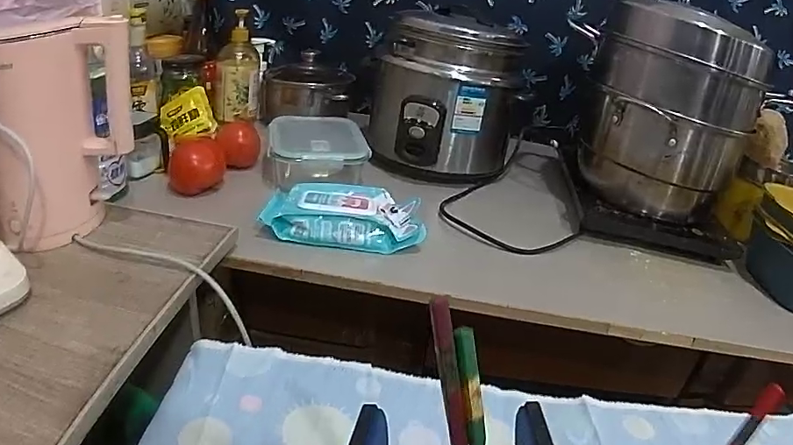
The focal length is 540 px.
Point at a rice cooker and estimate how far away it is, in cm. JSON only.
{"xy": [446, 102], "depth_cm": 78.9}
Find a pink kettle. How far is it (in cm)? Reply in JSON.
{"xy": [36, 81], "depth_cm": 39.7}
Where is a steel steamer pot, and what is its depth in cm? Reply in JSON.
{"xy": [679, 94], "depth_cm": 69.2}
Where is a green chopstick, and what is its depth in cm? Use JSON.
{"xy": [465, 346], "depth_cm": 21.3}
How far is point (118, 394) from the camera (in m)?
0.419
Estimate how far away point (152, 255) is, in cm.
50.4
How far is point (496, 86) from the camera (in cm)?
80.4
